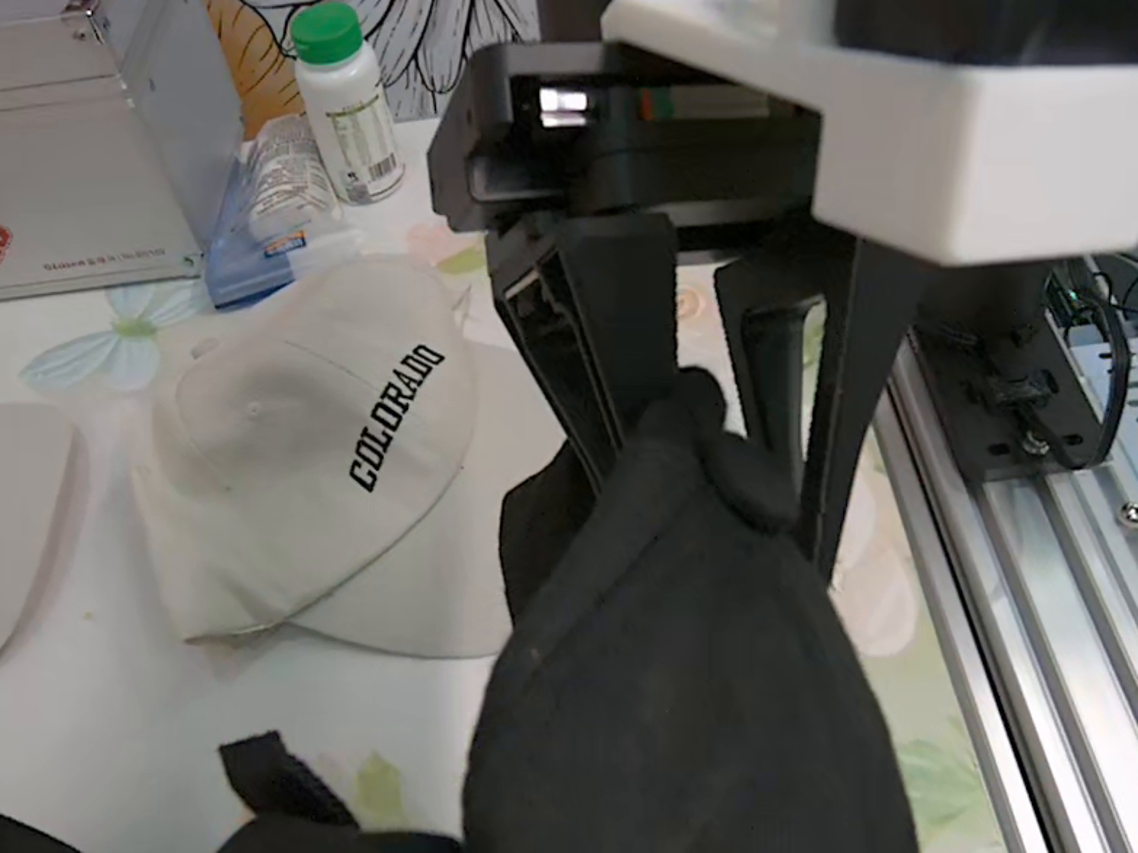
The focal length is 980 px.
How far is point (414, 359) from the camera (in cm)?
48.2
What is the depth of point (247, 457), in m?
0.460
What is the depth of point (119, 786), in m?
0.422
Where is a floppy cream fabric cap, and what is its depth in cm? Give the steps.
Position in the image: (329, 465)
Edge pixels: (330, 635), (358, 261)
Apparent span = √((358 − 330)² + (635 − 261)²) = 375 px
Actual span ≈ 17.2 cm
Distance = focal length × actual span ÷ apparent span = 980 × 17.2 ÷ 375 = 44.9 cm
